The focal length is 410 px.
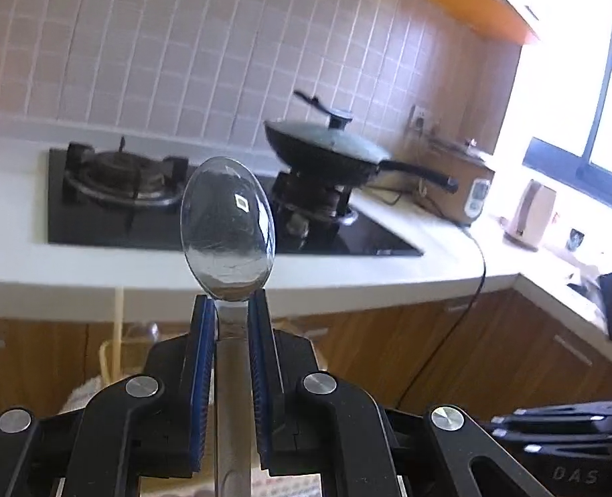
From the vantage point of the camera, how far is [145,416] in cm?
7.1

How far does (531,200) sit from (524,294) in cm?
41.7

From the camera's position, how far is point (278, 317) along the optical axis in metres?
0.584

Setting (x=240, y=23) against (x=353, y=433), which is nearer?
(x=353, y=433)

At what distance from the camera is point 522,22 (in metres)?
1.028

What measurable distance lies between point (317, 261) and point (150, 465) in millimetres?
602

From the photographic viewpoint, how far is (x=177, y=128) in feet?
3.130

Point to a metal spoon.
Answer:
(228, 230)

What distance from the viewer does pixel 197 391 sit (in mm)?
81

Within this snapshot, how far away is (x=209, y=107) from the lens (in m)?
0.973

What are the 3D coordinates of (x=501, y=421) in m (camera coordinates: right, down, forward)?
(0.113, 0.098, 0.200)

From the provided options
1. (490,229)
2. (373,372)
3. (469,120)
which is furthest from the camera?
(469,120)

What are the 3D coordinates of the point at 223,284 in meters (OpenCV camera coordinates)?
(-0.027, 0.012, 0.133)

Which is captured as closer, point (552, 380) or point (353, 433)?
point (353, 433)

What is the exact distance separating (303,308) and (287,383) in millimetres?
511

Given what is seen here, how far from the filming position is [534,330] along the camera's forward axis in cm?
100.2

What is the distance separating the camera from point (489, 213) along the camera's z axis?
63.99 inches

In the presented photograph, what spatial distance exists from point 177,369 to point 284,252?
56.1 centimetres
